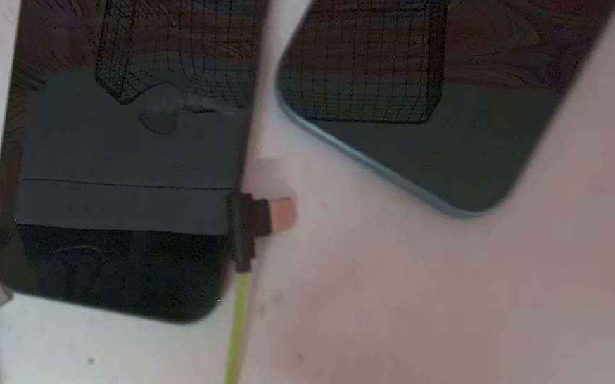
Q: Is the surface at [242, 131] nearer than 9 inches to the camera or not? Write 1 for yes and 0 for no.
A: 1
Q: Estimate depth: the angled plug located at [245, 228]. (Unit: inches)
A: Close to 5.2 inches.
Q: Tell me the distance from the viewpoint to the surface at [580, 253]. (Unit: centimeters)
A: Estimated at 13.8 centimeters.
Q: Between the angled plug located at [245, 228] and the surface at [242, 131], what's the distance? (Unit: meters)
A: Around 0.026 meters.
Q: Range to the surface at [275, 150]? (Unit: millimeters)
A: Somewhere near 142 millimeters.
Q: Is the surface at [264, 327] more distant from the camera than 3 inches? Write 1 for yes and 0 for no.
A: 1
